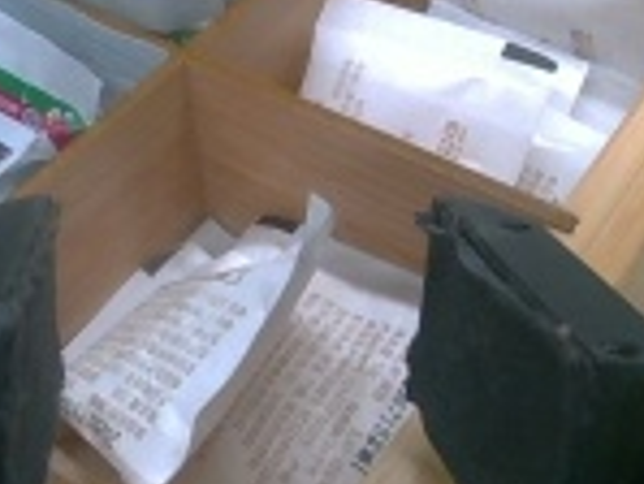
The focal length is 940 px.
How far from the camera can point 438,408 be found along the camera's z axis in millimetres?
102

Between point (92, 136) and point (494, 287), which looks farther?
point (92, 136)

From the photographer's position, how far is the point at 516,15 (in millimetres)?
199

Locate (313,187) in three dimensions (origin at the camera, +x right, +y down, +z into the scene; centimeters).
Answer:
(-0.2, -1.0, 16.7)

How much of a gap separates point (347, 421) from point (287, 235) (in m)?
0.04

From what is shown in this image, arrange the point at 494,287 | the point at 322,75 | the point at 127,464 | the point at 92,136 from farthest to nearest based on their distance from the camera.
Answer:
the point at 322,75 → the point at 92,136 → the point at 127,464 → the point at 494,287

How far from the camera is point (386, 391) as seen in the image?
0.15 m

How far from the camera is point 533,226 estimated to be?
0.10 meters

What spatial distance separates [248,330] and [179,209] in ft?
0.18

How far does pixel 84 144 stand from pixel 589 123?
101mm

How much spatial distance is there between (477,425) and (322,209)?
0.08 m

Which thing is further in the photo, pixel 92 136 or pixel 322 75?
pixel 322 75

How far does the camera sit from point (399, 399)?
15.1 centimetres

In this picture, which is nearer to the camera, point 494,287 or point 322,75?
point 494,287

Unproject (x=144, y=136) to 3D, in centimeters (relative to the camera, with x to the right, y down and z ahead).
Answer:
(-3.1, -1.8, 16.1)

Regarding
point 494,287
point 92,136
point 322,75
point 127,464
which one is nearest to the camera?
point 494,287

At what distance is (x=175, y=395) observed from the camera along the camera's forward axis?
5.09 inches

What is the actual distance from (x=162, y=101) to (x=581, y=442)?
10.6 cm

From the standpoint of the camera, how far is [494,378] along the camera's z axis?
0.279 ft

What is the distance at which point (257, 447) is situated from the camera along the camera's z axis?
149mm

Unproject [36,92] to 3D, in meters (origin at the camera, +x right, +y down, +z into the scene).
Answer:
(-0.051, -0.027, 0.161)

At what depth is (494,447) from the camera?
3.37 inches

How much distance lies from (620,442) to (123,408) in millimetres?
75
